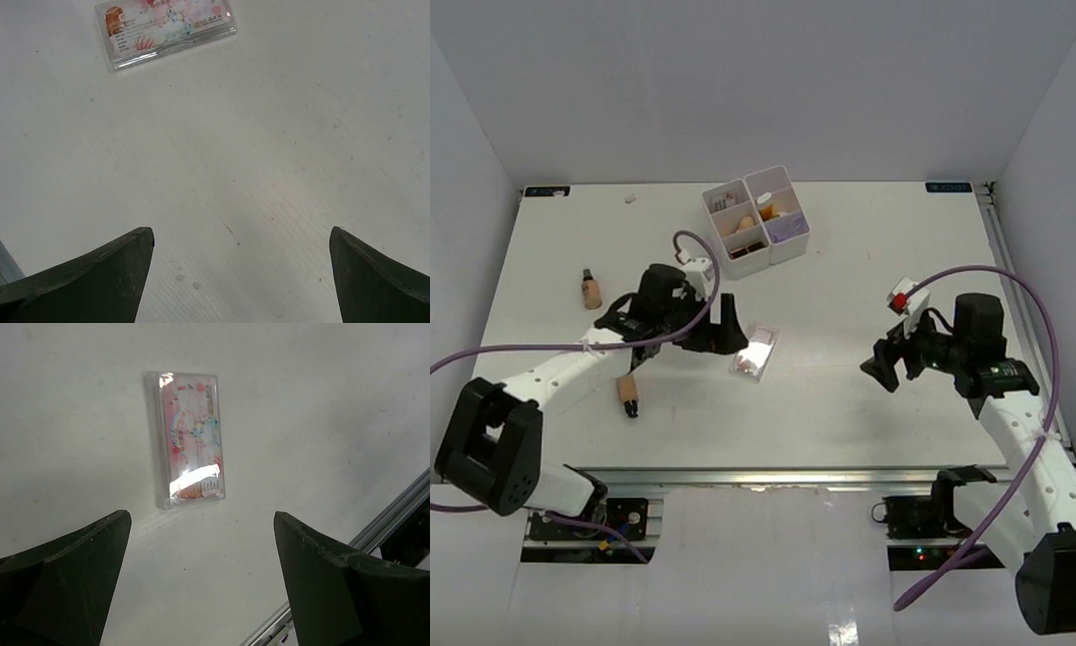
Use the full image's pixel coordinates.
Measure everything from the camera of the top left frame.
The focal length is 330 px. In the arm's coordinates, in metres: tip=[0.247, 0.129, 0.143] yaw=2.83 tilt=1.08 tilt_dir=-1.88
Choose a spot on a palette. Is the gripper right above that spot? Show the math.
Palette: pixel (165, 25)
Going straight down, the gripper lands at: (247, 250)
Gap right in the image ≈ -0.075 m
Gap up in the image ≈ 0.195 m
Image right, in the arm's axes = (cos(yaw), sin(yaw)) = (cos(2.83), sin(2.83)) = (-0.952, 0.307)
Image up, in the arm's axes = (-sin(yaw), cos(yaw)) = (-0.307, -0.952)
Move = gap right · image right + gap up · image up = -0.075 · (-0.952, 0.307) + 0.195 · (-0.307, -0.952) = (0.012, -0.209) m
Goal = tip + move = (0.247, 0.129) + (0.012, -0.209) = (0.259, -0.080) m
Length of the move = √(0.012² + (-0.209)²) = 0.209 m
Lined up (within 0.02 m)? 0.209 ≥ 0.02, so no
